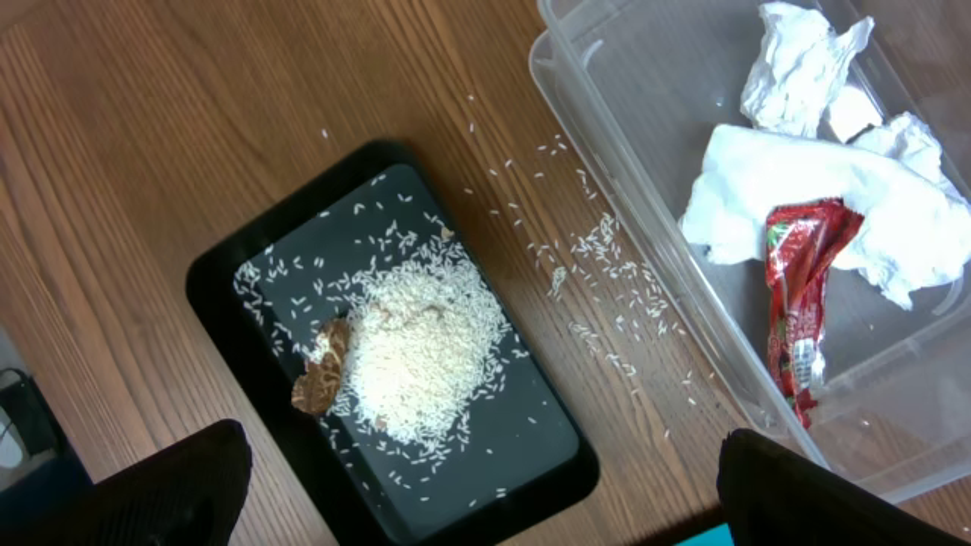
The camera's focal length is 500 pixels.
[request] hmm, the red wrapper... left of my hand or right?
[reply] For alignment with the red wrapper, the direction of travel is right.
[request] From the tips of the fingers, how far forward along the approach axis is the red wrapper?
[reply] Projected onto the approach axis, the distance from the fingertips to the red wrapper comes to 209 millimetres.
